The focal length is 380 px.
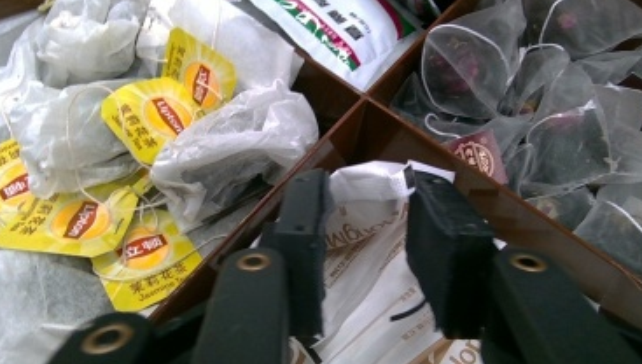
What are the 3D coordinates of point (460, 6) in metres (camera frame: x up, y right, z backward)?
(0.071, 0.057, -0.151)

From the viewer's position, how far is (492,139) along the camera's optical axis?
13.6 centimetres

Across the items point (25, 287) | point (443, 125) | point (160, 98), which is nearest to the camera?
point (25, 287)

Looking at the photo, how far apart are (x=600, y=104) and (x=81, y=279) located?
0.17 metres

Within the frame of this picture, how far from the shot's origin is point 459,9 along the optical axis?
152mm

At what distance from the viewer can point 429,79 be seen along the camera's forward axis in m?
0.14

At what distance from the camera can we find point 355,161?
0.15m

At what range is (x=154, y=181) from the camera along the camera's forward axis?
10.9 cm

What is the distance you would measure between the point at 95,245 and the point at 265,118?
0.06 m

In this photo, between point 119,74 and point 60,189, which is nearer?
point 60,189

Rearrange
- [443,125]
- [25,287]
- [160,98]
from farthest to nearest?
[443,125], [160,98], [25,287]

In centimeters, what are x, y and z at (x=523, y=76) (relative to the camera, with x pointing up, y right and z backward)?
(4.3, 8.3, -15.1)

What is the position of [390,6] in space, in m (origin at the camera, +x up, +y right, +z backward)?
(0.081, 0.032, -0.173)

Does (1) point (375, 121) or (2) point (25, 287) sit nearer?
(2) point (25, 287)

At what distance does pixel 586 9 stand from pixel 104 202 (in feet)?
0.66

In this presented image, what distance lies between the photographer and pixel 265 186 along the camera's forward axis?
0.447ft

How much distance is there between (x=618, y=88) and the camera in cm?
12.8

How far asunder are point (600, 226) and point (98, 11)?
7.17 inches

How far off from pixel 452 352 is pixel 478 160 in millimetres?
65

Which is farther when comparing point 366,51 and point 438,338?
point 366,51

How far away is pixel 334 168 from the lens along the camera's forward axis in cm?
13.9

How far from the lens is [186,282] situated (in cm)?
9.3

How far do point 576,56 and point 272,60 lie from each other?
12.5 centimetres
